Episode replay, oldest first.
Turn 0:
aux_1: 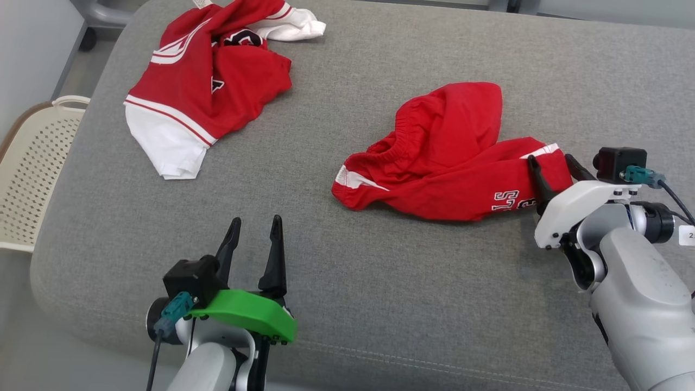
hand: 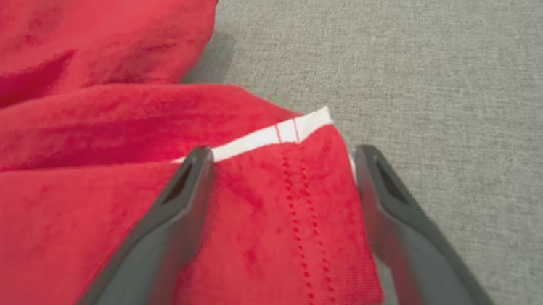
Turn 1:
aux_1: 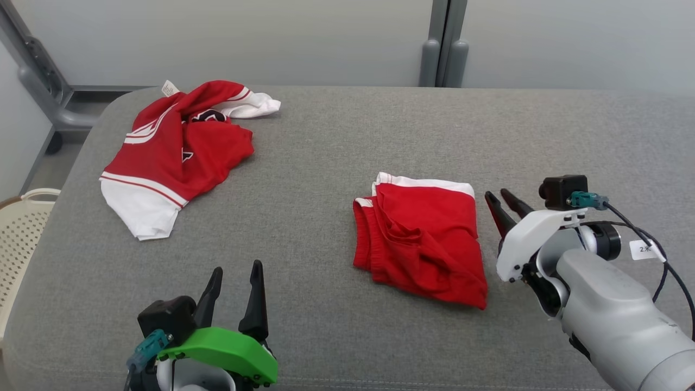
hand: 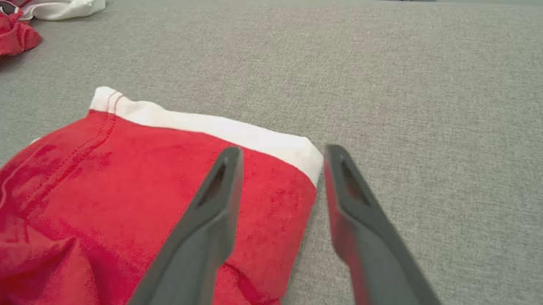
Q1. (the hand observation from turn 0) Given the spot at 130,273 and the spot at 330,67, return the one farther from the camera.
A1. The spot at 330,67.

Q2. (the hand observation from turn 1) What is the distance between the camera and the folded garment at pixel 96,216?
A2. About 0.164 m.

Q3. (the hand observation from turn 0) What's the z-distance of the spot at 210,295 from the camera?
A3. About 0.091 m.

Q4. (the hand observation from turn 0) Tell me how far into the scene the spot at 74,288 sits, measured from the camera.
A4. About 0.088 m.

